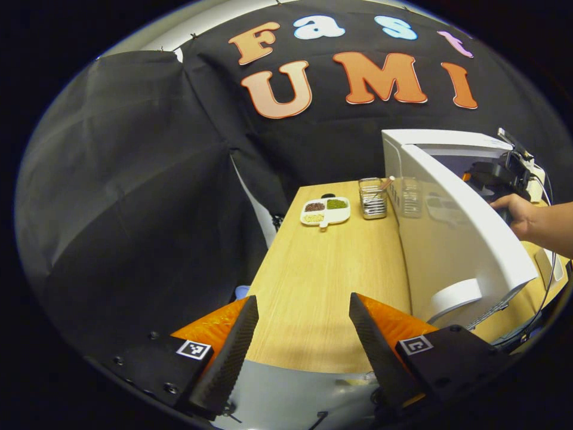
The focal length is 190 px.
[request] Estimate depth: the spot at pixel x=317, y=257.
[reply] Close to 0.468 m.
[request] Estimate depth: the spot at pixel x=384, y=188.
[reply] Close to 0.478 m.
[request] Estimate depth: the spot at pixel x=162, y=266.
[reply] Close to 0.531 m.
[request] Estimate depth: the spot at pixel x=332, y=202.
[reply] Close to 0.673 m.
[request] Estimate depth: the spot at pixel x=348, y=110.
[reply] Close to 0.671 m.
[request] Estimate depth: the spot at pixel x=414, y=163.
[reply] Close to 0.261 m.
